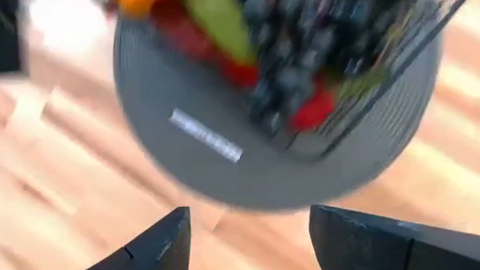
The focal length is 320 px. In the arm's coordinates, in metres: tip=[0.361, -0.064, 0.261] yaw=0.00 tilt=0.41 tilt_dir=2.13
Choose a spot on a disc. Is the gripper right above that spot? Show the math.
Disc: pixel (265, 178)
Going straight down, the gripper lands at: (284, 177)
Error right in the image: about -0.022 m
Error up in the image: about -0.002 m
Image right, in the arm's axes = (cos(yaw), sin(yaw)) = (cos(0.00), sin(0.00)) = (1.000, 0.000)
Image up, in the arm's axes = (-sin(yaw), cos(yaw)) = (0.000, 1.000)
Move = error right * image right + error up * image up = -0.022 * (1.000, 0.000) + (-0.002) * (0.000, 1.000) = (-0.022, -0.002) m
New position = tip + move = (0.361, -0.064) + (-0.022, -0.002) = (0.339, -0.066) m
Distance to move = sqrt((-0.022)^2 + (-0.002)^2) = 0.022 m
Lined up (within 0.02 m)? 0.022 >= 0.02, so no
